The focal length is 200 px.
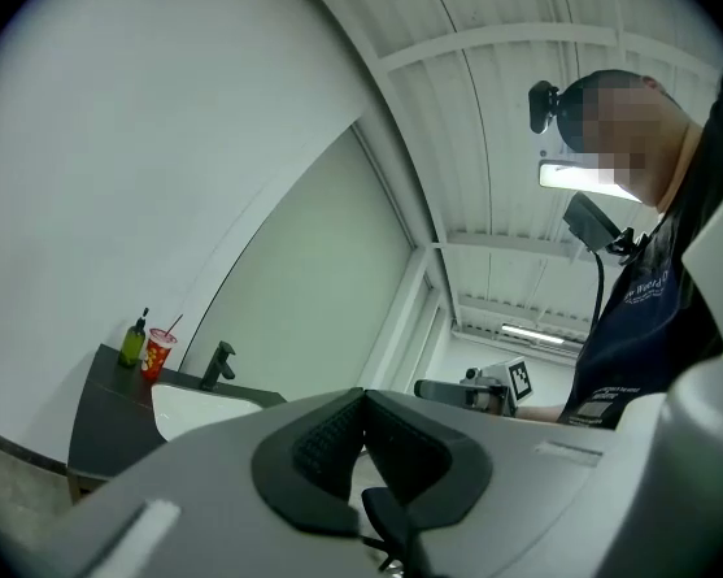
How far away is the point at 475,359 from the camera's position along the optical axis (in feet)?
12.92

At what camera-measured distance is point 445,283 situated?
3010 millimetres

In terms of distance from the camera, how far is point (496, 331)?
3829 mm

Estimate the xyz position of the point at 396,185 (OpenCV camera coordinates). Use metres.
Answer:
(0.309, -0.931, 1.625)

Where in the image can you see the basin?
(187, 408)

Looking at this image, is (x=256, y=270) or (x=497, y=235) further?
(x=497, y=235)

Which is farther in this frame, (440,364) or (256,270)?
(440,364)

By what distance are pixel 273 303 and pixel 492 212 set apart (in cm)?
210.1

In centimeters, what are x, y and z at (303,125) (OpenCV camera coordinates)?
(-28.7, -80.6, 78.7)

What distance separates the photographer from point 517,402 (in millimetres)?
216

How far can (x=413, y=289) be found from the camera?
2108mm

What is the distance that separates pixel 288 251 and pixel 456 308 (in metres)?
3.36

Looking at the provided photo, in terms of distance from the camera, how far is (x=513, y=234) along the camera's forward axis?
1.76 metres

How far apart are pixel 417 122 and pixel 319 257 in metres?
1.31

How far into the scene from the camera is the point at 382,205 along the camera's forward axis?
5.480 feet

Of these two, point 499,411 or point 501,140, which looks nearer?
point 499,411

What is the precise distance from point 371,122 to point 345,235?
0.87 meters

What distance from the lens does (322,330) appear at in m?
1.34
